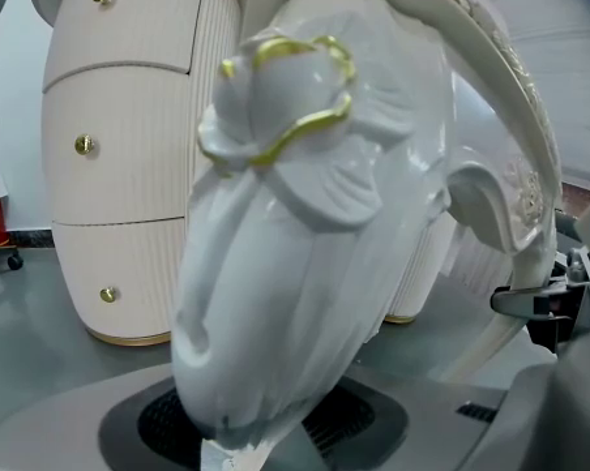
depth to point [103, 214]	18.2 centimeters.
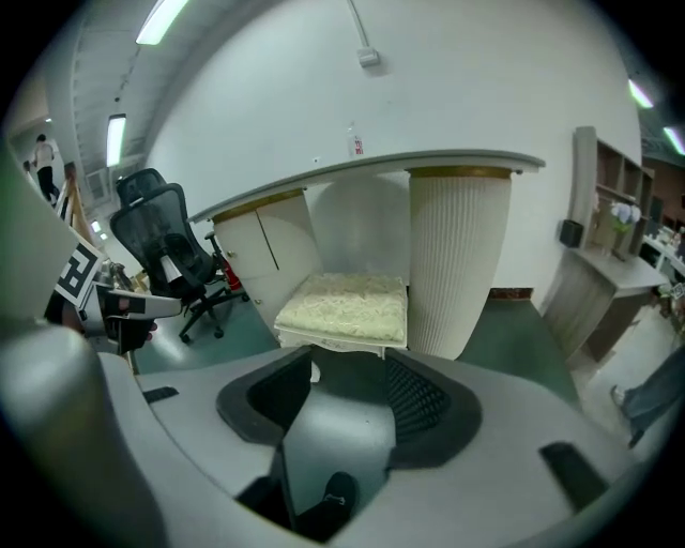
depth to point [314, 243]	68.8 centimeters.
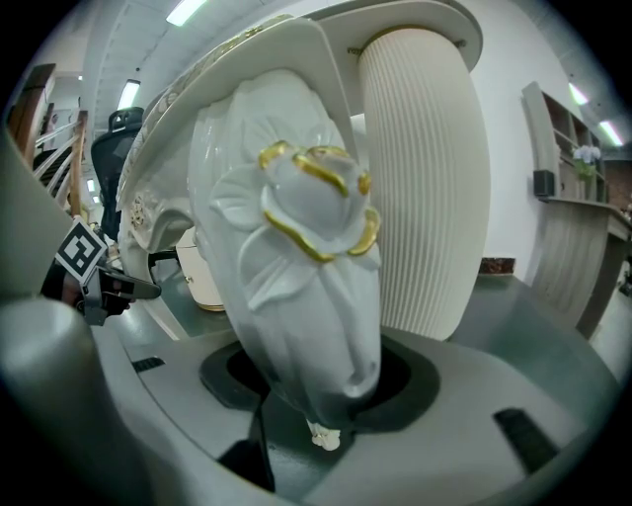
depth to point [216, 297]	45.4 centimeters.
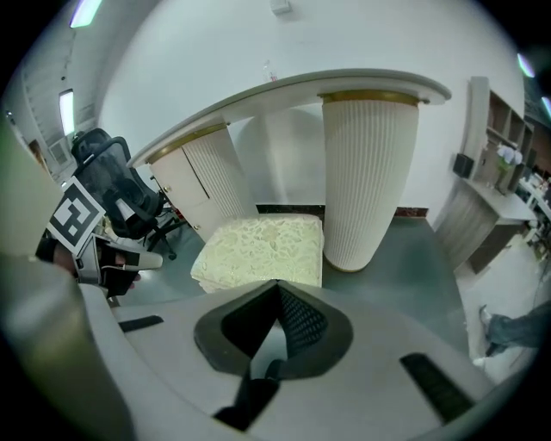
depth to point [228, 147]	48.7 centimeters.
